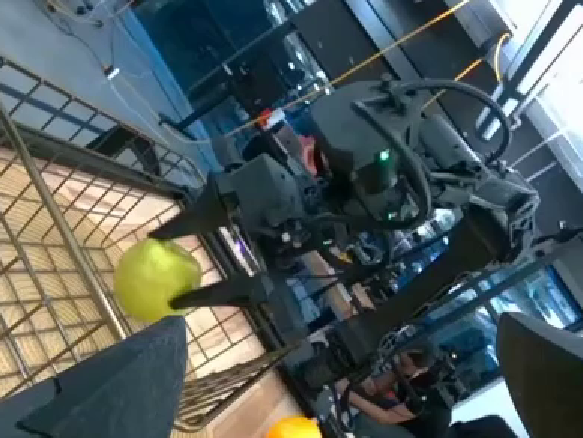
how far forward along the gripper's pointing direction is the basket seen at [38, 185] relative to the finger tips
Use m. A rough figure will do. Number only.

0.11

